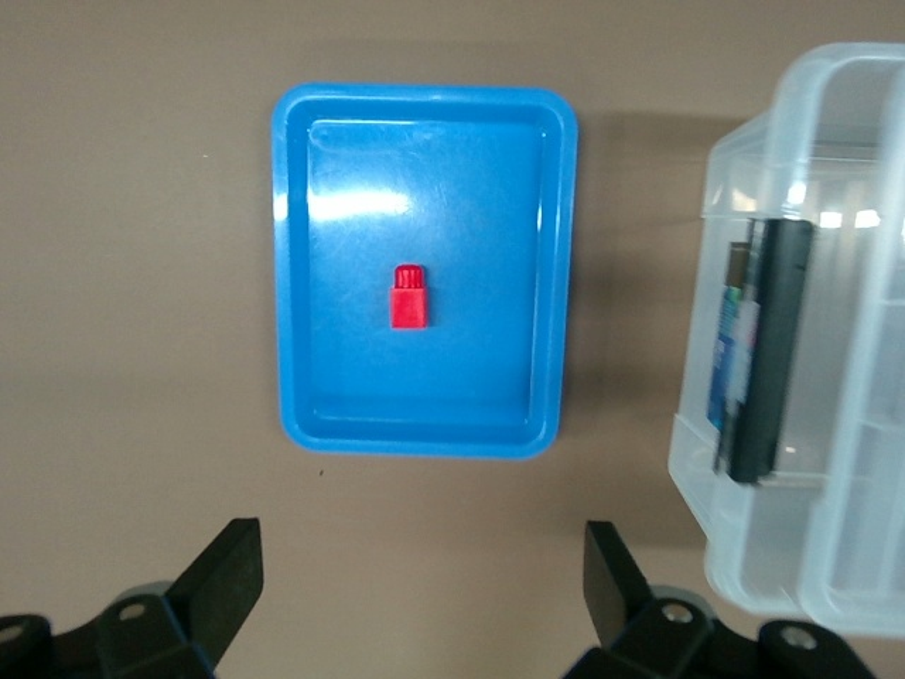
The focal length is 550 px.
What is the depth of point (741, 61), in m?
0.48
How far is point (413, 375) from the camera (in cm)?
54.2
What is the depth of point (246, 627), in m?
0.60
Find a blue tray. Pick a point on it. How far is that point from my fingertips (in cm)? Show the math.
Where the fingertips would meet: pixel (422, 552), depth ~ 16.4 cm
Blue tray: pixel (289, 282), depth ~ 49.9 cm
Ahead = object depth - fingertip depth = 49.9 - 16.4 = 33.5 cm
Right of the fingertips ~ -14.3 cm
Down from the fingertips ~ -12.0 cm
Straight-line distance = sqrt(ahead**2 + right**2 + down**2) = sqrt(33.5**2 + (-14.3)**2 + (-12.0)**2) = 38.4 cm
